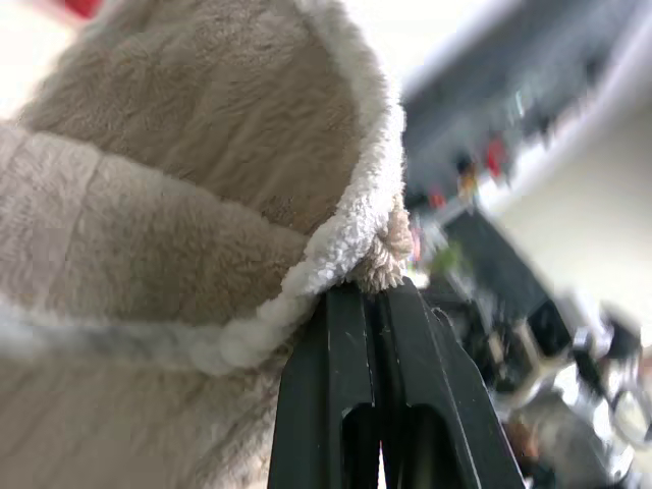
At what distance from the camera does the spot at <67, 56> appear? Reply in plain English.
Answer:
Somewhere near 135 millimetres.
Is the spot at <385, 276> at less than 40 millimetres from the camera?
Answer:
no
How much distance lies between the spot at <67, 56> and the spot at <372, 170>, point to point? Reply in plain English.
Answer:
roughly 125 millimetres
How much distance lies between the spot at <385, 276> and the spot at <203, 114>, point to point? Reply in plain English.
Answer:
Roughly 77 millimetres.
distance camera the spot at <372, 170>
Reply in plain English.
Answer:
Roughly 76 millimetres from the viewpoint.
